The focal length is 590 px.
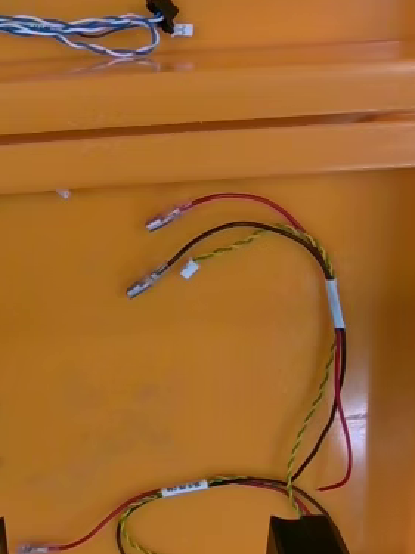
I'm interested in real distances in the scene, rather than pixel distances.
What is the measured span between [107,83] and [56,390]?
15.8 centimetres

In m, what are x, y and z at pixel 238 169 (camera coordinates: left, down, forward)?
(-0.009, -0.033, 0.181)

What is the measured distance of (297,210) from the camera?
25.6 centimetres

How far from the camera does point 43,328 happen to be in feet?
0.845

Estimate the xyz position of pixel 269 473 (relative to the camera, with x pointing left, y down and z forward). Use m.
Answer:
(-0.031, 0.100, 0.307)

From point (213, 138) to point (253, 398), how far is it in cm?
15.2

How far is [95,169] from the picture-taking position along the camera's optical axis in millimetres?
174

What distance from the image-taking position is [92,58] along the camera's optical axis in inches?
8.52

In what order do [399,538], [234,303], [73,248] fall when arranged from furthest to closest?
1. [399,538]
2. [234,303]
3. [73,248]

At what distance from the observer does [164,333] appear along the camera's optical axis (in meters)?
0.268

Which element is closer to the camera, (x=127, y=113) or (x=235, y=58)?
(x=127, y=113)

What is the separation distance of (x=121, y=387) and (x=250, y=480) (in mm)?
87

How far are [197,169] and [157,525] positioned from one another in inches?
8.29

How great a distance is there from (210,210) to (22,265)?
0.276ft

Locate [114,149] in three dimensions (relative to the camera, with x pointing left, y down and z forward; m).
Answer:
(0.028, -0.038, 0.172)

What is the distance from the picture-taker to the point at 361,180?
0.256 m

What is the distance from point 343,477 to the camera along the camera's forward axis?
0.316 meters

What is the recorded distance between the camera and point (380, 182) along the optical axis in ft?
0.846

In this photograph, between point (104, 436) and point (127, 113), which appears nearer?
point (127, 113)

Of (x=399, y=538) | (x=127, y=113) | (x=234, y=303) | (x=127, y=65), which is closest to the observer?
(x=127, y=113)

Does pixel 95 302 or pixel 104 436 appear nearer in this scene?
pixel 95 302

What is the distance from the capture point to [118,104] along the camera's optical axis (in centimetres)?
16.8

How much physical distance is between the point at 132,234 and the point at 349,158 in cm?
10.0
